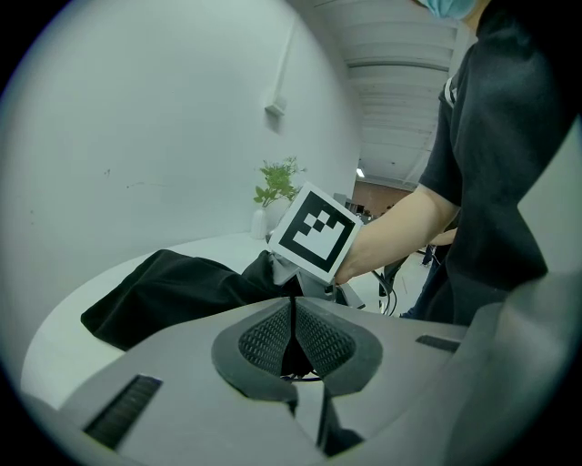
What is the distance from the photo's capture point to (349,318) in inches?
2.80

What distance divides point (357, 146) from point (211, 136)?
224.0cm

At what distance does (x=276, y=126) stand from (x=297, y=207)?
66.7 centimetres

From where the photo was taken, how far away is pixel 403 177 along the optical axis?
3.81 m

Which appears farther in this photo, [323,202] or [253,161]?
[253,161]

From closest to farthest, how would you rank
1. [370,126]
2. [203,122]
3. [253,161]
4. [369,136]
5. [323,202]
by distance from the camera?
[323,202] → [203,122] → [253,161] → [370,126] → [369,136]

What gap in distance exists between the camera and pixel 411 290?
1.96 metres

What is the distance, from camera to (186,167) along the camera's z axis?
1.112 feet

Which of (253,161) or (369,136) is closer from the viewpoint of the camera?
(253,161)

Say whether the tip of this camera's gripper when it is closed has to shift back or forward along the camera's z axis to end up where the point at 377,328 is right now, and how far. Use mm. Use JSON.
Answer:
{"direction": "back", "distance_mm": 55}

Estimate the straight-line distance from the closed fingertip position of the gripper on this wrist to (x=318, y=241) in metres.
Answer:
0.05

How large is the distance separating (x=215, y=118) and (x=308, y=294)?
1.843ft

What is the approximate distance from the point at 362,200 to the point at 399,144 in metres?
2.30

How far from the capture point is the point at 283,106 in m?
0.49

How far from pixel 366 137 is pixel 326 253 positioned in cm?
385.3

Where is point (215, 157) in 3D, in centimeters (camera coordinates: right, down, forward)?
(-25.9, -25.7, 40.2)

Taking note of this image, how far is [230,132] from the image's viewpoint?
0.41 meters

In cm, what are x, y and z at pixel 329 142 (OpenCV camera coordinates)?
(32.7, -77.0, 103.8)

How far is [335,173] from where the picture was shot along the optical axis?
1295 mm

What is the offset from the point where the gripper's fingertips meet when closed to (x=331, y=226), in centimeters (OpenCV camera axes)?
(2.6, -5.8, 0.4)

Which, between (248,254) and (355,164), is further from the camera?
(355,164)

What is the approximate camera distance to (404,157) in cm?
278.7

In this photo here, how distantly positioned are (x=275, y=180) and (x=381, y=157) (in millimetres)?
4364

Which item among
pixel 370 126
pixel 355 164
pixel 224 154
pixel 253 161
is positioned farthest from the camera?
pixel 370 126

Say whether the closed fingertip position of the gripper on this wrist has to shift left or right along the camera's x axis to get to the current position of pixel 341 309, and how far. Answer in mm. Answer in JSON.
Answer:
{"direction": "right", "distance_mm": 26}

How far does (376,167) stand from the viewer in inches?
154.94

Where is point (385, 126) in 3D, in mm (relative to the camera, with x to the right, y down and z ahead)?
(1884, -2116, 2045)
